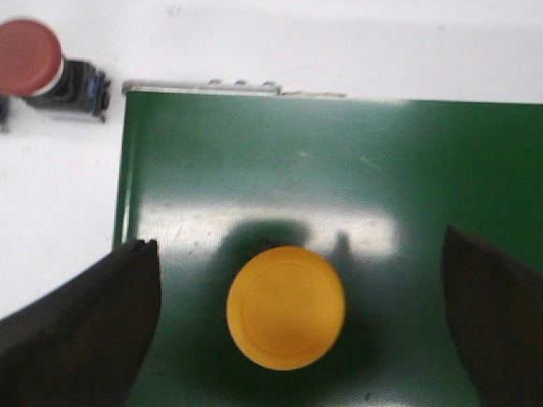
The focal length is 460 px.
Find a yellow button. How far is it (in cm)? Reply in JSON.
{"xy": [286, 301], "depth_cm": 14.8}
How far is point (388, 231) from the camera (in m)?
0.23
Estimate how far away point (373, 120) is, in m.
0.23
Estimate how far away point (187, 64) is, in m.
0.30
